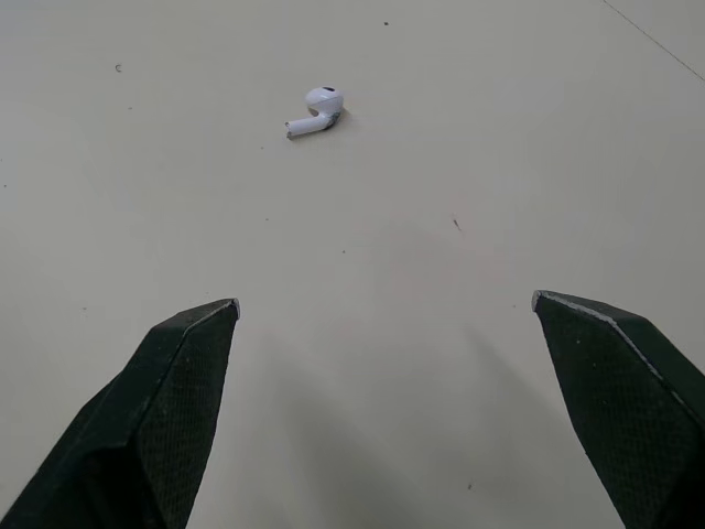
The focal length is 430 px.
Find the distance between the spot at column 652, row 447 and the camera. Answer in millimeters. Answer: 64
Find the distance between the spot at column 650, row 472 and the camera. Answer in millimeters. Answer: 64
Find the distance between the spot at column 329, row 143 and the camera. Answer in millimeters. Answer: 194
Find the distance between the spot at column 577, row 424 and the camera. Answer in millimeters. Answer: 84
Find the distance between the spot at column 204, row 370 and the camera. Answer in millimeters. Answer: 79
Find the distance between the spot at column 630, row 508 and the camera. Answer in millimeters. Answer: 69
